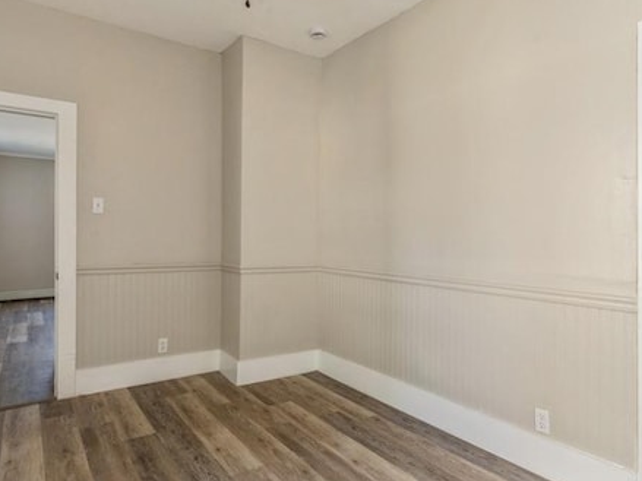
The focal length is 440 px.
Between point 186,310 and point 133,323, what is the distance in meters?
0.40

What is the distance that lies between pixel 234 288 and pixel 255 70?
173 centimetres

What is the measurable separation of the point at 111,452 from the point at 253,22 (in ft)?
9.48

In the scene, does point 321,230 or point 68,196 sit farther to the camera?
point 321,230

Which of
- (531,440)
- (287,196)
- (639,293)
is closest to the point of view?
(639,293)

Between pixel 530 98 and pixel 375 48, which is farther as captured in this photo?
pixel 375 48

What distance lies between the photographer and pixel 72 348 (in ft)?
10.6

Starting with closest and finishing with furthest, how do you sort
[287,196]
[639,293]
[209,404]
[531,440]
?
[639,293] → [531,440] → [209,404] → [287,196]

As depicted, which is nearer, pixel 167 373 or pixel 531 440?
pixel 531 440

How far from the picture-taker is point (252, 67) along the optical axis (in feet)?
11.4

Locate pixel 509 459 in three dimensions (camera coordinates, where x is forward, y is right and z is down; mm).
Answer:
(2244, 975, 1130)

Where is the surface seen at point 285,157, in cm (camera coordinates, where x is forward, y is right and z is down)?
(365, -28, -69)

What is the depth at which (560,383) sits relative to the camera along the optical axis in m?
2.06

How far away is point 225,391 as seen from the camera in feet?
11.0

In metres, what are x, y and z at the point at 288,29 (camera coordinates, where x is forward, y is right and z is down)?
(3.30, -0.23, -1.58)

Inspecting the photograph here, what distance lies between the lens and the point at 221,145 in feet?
12.5

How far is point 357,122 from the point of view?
3.38 metres

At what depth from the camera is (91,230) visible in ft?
10.9

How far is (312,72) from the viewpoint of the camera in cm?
376

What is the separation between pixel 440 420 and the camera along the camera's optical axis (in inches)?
104

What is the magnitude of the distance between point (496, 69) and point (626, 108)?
0.74 m

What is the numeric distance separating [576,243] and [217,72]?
10.2 feet

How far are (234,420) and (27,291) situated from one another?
7.03 metres
